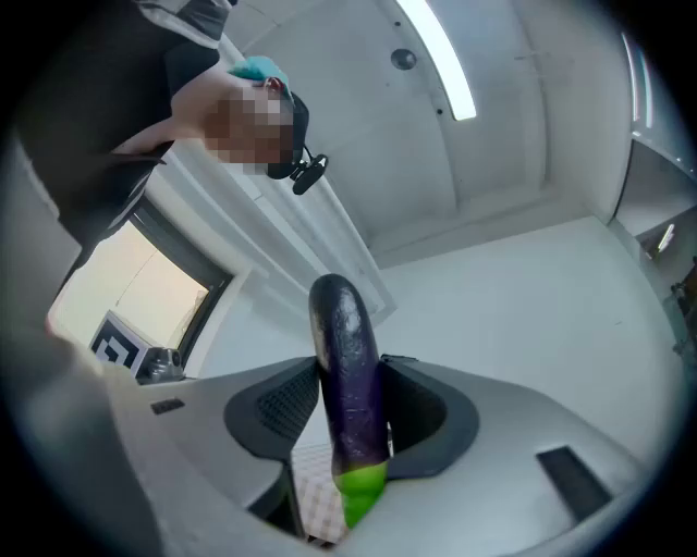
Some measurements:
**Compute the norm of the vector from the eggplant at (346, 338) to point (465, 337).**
It's about 1291 mm.

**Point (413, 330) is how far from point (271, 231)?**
I get 1266 mm.

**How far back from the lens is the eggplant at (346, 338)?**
It's 99 mm away.

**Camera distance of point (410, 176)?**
1743 mm or so.

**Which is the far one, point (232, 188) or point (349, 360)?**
Farther: point (232, 188)

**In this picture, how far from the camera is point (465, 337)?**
The camera is 996 mm from point (465, 337).

